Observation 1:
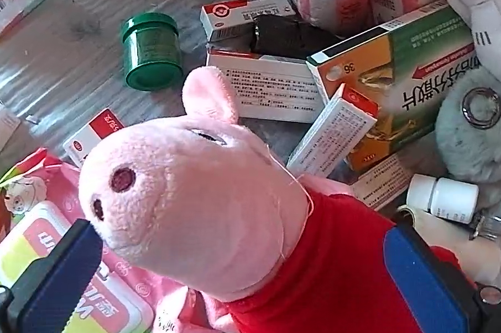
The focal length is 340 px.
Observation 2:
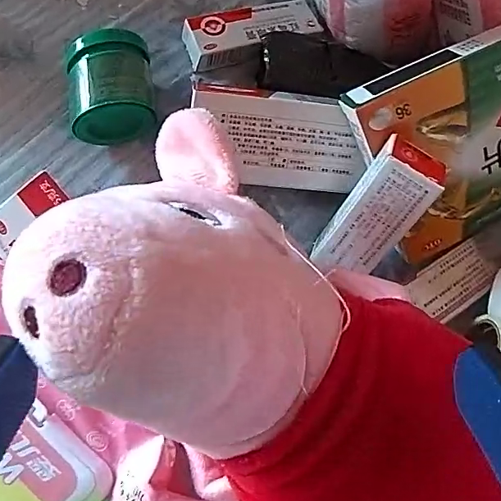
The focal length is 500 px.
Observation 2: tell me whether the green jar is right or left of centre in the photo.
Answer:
Left
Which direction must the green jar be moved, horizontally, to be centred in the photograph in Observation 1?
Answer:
Right
